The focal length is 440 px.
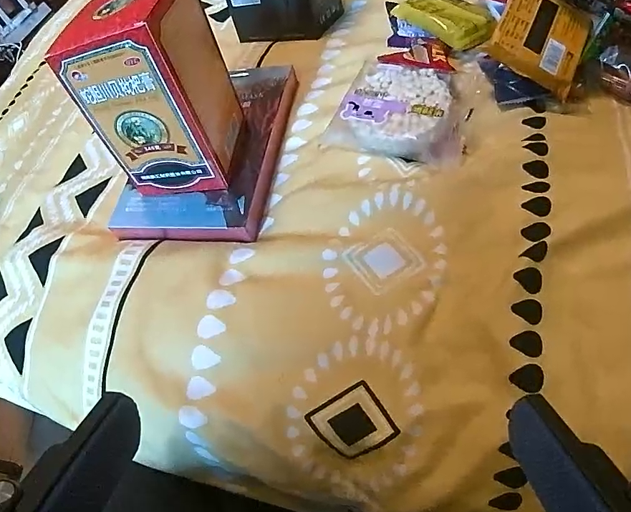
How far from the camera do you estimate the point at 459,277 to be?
234 millimetres

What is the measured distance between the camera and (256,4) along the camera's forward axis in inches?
15.15

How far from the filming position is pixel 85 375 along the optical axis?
0.261 m

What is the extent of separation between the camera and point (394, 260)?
251mm

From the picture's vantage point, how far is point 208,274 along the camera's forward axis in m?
0.274

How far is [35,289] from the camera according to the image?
0.302 m

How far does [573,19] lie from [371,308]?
0.273 meters

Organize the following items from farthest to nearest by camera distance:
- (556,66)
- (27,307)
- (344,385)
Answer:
1. (27,307)
2. (556,66)
3. (344,385)

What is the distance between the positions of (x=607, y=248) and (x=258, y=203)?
0.743 ft

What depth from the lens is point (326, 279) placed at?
0.256 metres

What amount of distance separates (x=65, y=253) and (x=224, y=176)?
0.476 feet

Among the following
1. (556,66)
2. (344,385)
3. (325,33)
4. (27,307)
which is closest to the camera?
(344,385)

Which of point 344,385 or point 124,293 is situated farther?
point 124,293

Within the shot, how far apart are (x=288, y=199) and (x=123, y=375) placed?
6.33 inches

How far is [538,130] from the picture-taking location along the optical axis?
27.4 cm

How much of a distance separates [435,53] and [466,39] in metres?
0.044

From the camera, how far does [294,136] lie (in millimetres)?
334

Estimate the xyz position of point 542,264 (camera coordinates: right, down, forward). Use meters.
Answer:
(0.126, 0.004, 0.222)

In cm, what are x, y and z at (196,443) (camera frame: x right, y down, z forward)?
(-7.0, 10.9, 23.5)

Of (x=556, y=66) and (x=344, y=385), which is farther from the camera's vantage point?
(x=556, y=66)

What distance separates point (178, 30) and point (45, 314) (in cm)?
22.5

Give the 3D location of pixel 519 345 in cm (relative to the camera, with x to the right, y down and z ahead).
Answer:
(10.4, 4.5, 20.5)

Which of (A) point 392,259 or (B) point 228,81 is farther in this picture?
(B) point 228,81
